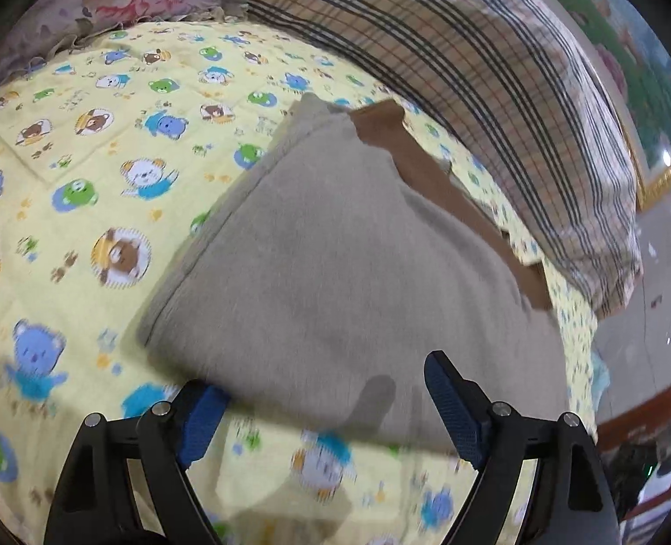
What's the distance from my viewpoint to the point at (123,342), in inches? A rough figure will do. Relative to the camera, the point at (123,342) sits at a depth of 3 inches.
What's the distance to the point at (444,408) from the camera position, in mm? The camera sees the point at (444,408) at a depth of 88 millimeters.
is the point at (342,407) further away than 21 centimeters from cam nope
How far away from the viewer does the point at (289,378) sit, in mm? The point at (289,378) lies at roughly 103 millimeters from the camera.
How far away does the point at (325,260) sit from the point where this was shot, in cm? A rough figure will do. The point at (325,260) is at a depth of 14 centimeters.
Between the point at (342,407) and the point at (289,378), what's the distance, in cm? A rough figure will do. From the point at (342,407) to the point at (289,378) it is 3 centimeters.
